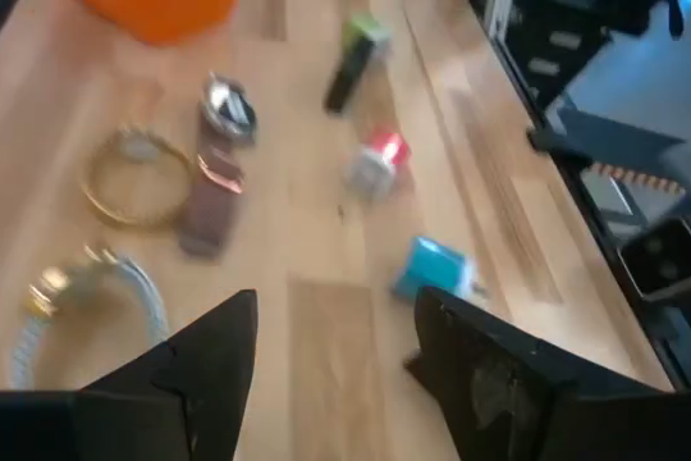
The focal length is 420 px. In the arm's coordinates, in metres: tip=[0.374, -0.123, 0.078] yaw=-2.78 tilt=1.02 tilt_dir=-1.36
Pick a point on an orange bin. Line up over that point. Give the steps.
Orange bin: at (154, 24)
Going straight down, the gripper lands at: (276, 403)
Offset right in the image ≈ -0.102 m
Offset up in the image ≈ 0.234 m
Image right, in the arm's axes = (cos(yaw), sin(yaw)) = (cos(-2.78), sin(-2.78)) = (-0.935, -0.354)
Image up, in the arm's axes = (-sin(yaw), cos(yaw)) = (0.354, -0.935)
Move = offset right × image right + offset up × image up = -0.102 × (-0.935, -0.354) + 0.234 × (0.354, -0.935) = (0.178, -0.183) m
New position = tip + move = (0.374, -0.123) + (0.178, -0.183) = (0.552, -0.306) m
Length of the move = √(0.178² + (-0.183)²) = 0.255 m
Lined up already (within 0.02 m)? 0.255 ≥ 0.02, so no
